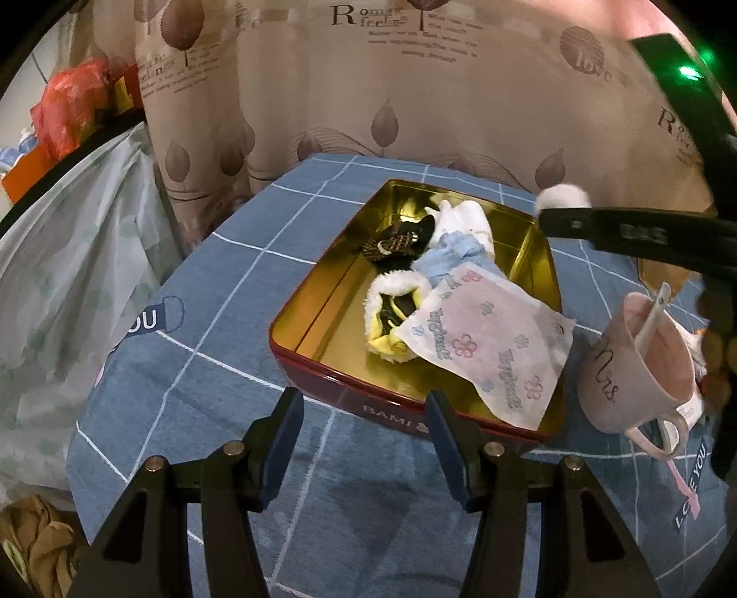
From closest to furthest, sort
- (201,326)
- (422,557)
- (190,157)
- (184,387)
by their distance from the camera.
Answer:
(422,557) < (184,387) < (201,326) < (190,157)

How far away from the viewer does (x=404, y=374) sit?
0.636 feet

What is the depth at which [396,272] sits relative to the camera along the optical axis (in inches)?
7.27

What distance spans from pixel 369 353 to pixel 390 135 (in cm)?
39.2

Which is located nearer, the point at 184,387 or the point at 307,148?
the point at 184,387

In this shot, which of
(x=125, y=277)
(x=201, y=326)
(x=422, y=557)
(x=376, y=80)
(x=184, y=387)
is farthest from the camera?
(x=125, y=277)

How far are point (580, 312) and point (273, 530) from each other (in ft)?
1.054

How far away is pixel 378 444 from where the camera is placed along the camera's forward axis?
16.2 cm

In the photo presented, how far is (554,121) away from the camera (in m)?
0.282

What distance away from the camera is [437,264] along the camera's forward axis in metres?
0.196

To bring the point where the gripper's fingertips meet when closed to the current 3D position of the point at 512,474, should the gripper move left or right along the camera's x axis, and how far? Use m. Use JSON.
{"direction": "right", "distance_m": 0.041}

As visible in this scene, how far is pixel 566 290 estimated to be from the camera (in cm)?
24.7

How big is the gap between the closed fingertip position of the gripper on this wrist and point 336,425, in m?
0.055

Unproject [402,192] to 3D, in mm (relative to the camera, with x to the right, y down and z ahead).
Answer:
(43, -138, 289)

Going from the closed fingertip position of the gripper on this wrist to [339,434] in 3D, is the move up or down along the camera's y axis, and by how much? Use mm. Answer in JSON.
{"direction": "down", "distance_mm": 39}

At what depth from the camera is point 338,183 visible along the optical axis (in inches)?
14.52

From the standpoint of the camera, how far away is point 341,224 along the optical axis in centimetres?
30.8

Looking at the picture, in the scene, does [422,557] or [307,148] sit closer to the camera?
[422,557]

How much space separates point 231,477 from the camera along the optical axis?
6.2 cm

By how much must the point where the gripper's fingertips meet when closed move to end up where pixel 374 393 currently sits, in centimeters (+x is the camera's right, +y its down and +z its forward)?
(0.6, 0.4, 0.8)

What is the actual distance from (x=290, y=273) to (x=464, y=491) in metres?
0.233

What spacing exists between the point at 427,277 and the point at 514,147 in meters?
0.351

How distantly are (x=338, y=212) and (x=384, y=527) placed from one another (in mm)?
315

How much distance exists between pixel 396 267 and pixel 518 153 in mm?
327

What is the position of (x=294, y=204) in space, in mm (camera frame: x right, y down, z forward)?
(-86, -141, 329)

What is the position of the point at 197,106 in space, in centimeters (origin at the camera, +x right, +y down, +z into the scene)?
(-30.3, -38.7, 34.2)

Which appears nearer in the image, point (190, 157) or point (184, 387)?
point (184, 387)
